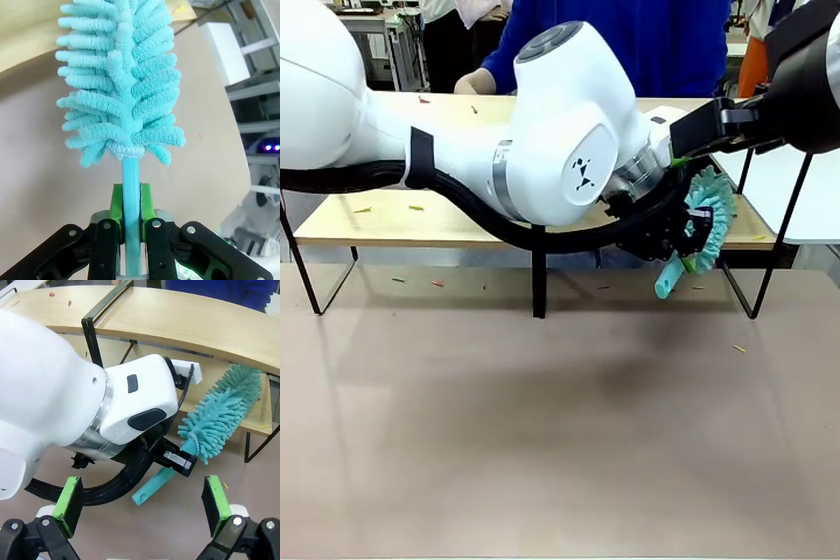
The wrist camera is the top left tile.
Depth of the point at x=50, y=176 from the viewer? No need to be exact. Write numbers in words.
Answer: three hundred two millimetres
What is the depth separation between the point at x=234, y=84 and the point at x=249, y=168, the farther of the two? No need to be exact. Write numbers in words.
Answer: five hundred twenty-three millimetres
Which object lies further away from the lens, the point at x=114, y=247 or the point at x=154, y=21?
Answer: the point at x=154, y=21
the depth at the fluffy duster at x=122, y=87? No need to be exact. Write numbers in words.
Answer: one hundred four millimetres
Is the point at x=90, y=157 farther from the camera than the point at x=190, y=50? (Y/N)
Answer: N
